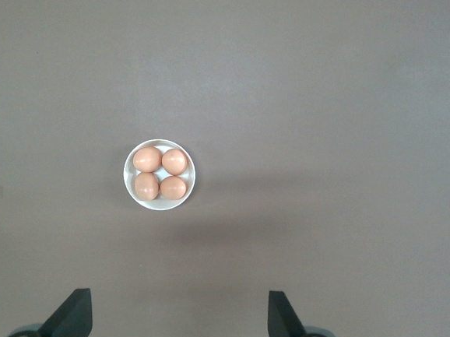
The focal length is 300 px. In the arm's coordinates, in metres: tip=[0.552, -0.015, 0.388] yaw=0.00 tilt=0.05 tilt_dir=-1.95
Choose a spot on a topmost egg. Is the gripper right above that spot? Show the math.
Topmost egg: at (148, 157)
Spot straight below the gripper: (198, 186)
Error right in the picture ≈ -0.080 m
Error up in the picture ≈ 0.057 m
Picture right, in the arm's axes = (cos(yaw), sin(yaw)) = (cos(0.00), sin(0.00)) = (1.000, 0.000)
Picture up, in the arm's axes = (-sin(yaw), cos(yaw)) = (0.000, 1.000)
Move = error right × picture right + error up × picture up = -0.080 × (1.000, 0.000) + 0.057 × (0.000, 1.000) = (-0.080, 0.057) m
Target = tip + move = (0.552, -0.015) + (-0.080, 0.057) = (0.472, 0.042) m
Distance to move = √((-0.080)² + 0.057²) = 0.098 m
Lined up (within 0.02 m)? 0.098 ≥ 0.02, so no
